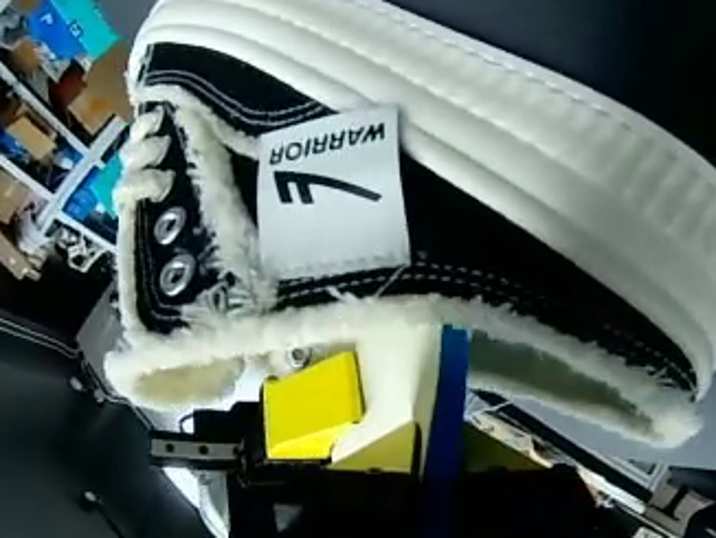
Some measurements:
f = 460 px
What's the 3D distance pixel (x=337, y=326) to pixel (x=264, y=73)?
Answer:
2.9 in
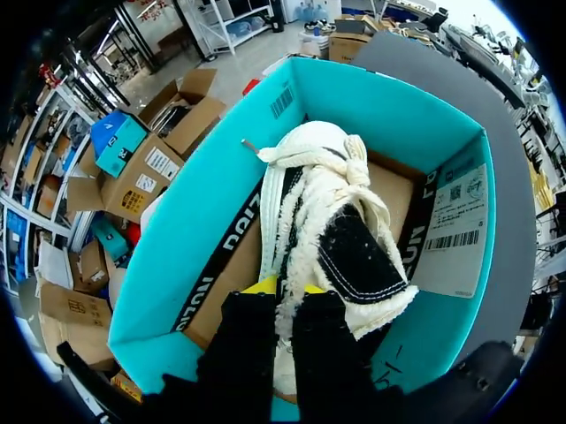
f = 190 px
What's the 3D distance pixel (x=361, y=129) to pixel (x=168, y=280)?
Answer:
10.5 in
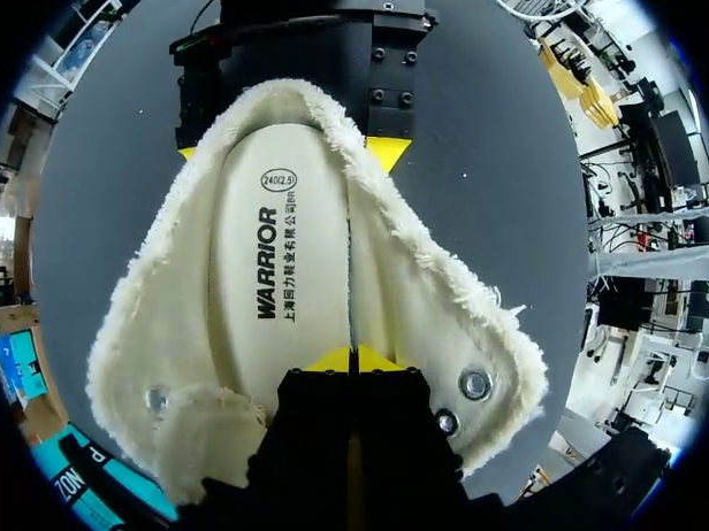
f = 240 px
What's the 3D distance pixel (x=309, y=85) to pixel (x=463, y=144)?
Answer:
4.2 in
